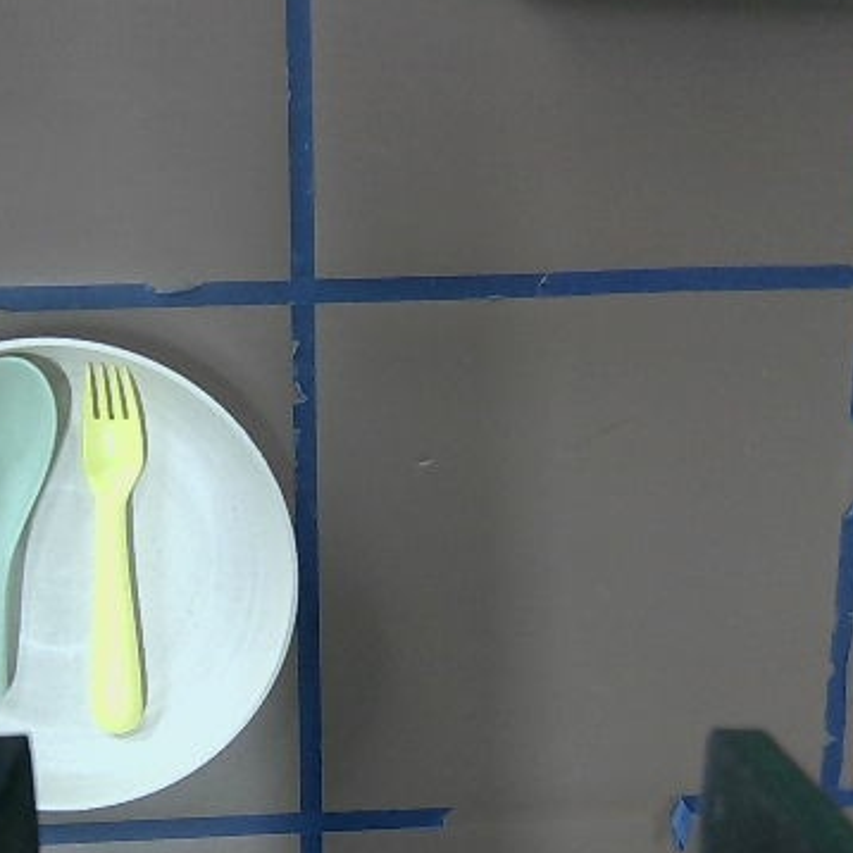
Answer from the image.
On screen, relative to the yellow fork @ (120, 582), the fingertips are lower.
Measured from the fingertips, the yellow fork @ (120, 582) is 320 mm away.
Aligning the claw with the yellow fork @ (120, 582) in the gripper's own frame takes 88 mm left and 63 mm down.
